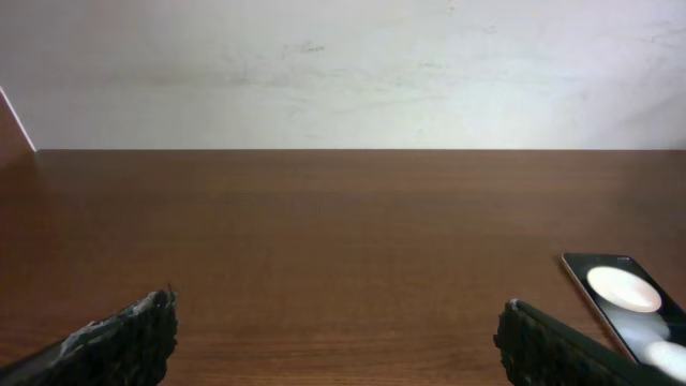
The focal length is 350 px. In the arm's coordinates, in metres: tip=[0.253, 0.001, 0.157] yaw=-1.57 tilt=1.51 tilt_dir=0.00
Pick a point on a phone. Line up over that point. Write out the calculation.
Phone: at (641, 314)
Going straight down, the gripper lands: below the picture
Offset right in the picture ≈ 0.259 m
Offset up in the picture ≈ 0.145 m
Picture right, in the arm's axes = (cos(yaw), sin(yaw)) = (cos(-1.57), sin(-1.57)) = (0.001, -1.000)
Picture up, in the arm's axes = (-sin(yaw), cos(yaw)) = (1.000, 0.001)
Move = offset right × picture right + offset up × picture up = 0.259 × (0.001, -1.000) + 0.145 × (1.000, 0.001) = (0.145, -0.259) m
Goal = tip + move = (0.253, 0.001) + (0.145, -0.259) = (0.398, -0.258) m
Distance to move = √(0.145² + (-0.259)²) = 0.297 m
Lined up already (within 0.02 m)? 0.297 ≥ 0.02, so no
